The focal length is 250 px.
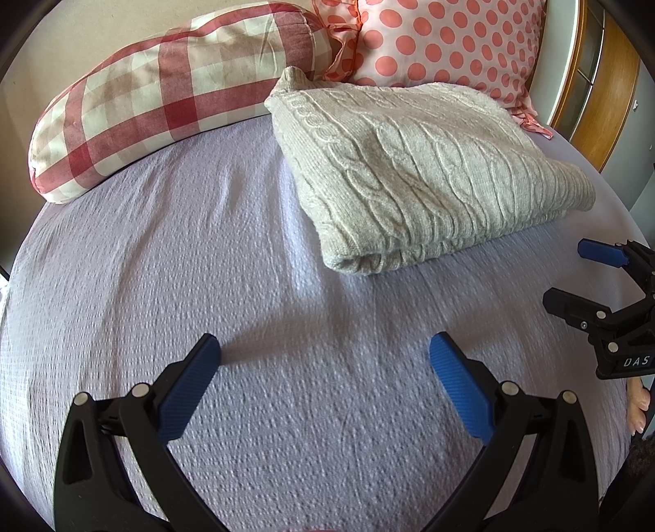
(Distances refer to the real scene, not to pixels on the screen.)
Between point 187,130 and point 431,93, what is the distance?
261 mm

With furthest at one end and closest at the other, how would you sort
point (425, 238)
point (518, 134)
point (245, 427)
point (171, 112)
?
1. point (171, 112)
2. point (518, 134)
3. point (425, 238)
4. point (245, 427)

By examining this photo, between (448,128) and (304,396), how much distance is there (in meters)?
0.162

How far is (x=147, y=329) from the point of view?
11.1 cm

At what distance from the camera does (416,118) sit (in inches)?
4.94

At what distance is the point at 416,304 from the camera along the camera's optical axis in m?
0.122

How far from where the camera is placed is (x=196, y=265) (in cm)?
13.2

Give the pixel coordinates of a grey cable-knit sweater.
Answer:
[418, 172]

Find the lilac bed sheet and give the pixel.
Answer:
(205,266)

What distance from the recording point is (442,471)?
0.251 ft

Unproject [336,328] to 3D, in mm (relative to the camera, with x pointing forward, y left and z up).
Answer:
(115, -5, -27)

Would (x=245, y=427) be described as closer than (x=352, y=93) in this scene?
Yes

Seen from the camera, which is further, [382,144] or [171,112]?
[171,112]

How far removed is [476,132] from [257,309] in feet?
0.575

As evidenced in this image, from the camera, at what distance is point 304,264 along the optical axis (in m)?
0.133

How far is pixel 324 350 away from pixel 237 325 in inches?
1.69

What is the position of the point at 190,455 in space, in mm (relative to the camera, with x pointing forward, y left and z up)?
(77, 61, -83)

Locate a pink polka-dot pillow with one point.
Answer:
[442, 41]

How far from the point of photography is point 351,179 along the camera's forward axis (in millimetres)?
110

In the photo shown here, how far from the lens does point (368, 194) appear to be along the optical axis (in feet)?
0.353

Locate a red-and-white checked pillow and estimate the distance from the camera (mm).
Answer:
(156, 90), 156 mm
